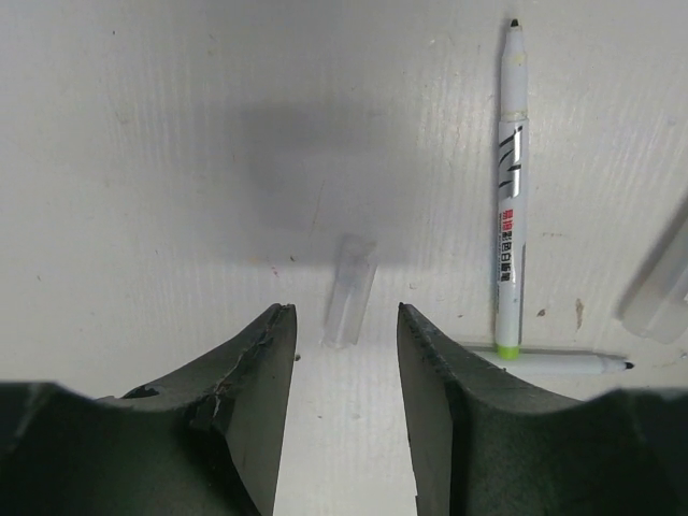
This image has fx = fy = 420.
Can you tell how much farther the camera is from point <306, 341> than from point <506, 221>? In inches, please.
Approx. 1.3 inches.
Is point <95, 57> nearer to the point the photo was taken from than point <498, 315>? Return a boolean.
True
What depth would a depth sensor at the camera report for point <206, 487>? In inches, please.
Approx. 2.6 inches.
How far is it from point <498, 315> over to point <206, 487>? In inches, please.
Approx. 5.6 inches.
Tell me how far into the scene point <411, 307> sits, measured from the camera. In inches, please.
Approx. 5.4 inches.
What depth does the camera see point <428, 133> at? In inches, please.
Approx. 6.1 inches.
